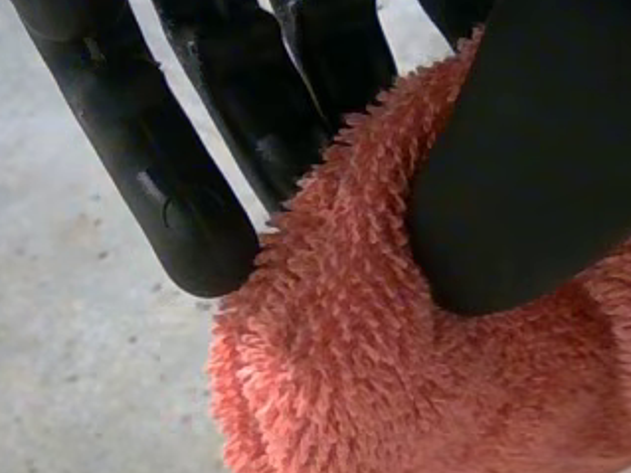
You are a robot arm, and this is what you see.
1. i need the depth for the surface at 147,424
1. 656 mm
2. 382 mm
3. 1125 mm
1.
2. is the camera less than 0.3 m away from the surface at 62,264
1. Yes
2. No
2.
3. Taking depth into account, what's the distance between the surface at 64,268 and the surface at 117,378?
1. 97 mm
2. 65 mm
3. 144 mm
3.
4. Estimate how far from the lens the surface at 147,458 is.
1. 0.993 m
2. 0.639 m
2.
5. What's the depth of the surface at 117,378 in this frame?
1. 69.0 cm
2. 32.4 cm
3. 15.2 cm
1.
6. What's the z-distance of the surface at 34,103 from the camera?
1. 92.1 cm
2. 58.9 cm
1.
